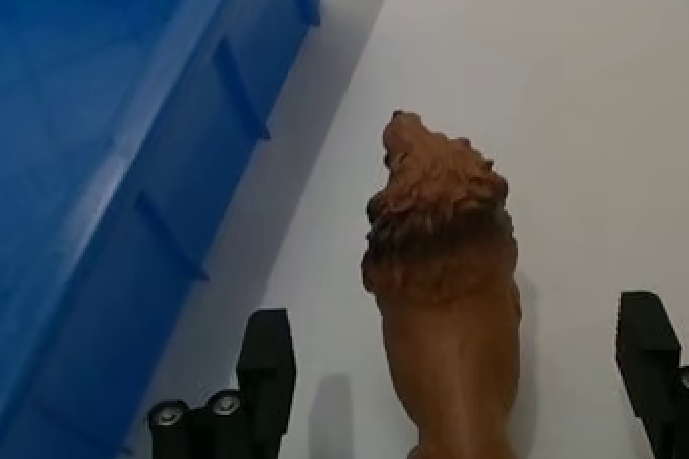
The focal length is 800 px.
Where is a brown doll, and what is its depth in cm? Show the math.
Position in the image: (440, 246)
Edges: (374, 302), (517, 295)
Size in the image = sqrt((517 - 374)^2 + (302 - 295)^2) = 143 px
Actual size: about 3.0 cm
Distance from the camera = focal length * actual size / size in the image = 800 * 3.0 / 143 = 16.8 cm
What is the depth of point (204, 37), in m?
0.178
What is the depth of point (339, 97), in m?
0.254
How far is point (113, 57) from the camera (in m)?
0.260
